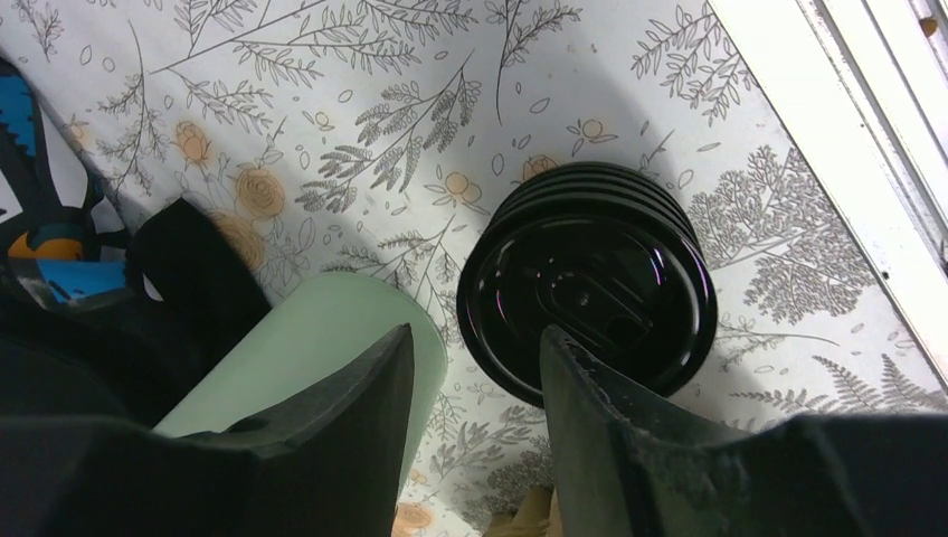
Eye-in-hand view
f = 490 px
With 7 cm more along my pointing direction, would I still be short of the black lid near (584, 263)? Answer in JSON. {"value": false}
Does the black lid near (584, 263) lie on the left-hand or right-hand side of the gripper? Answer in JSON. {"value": "right"}
